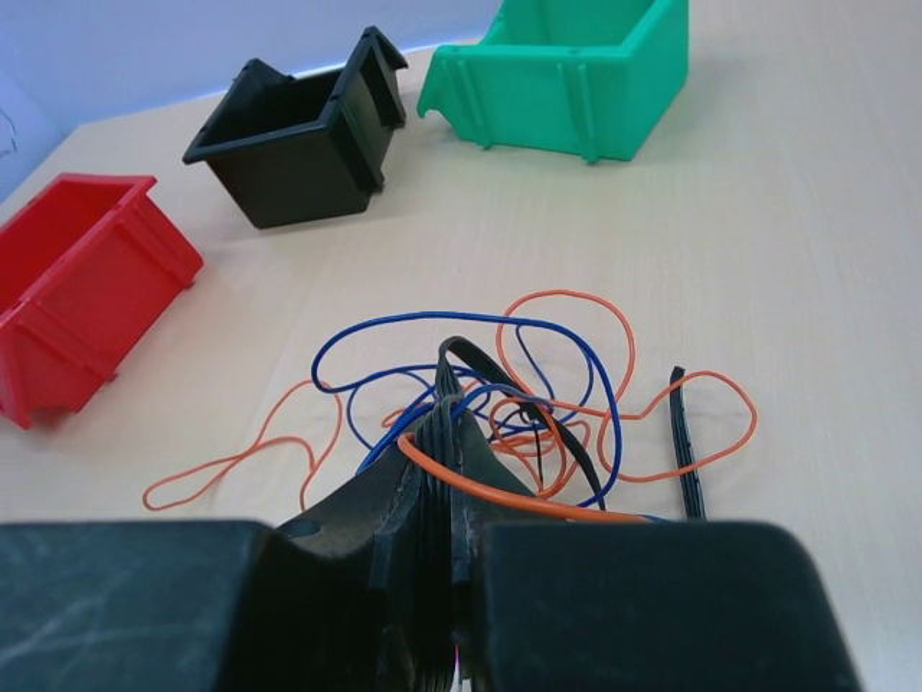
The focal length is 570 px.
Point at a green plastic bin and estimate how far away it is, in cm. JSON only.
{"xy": [581, 78], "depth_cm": 33.1}
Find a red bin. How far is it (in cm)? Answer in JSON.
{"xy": [94, 260], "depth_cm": 37.2}
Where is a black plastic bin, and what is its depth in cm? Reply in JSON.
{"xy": [296, 147], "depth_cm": 38.4}
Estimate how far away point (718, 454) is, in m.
0.24
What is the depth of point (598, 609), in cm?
3.1
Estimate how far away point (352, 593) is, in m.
0.05
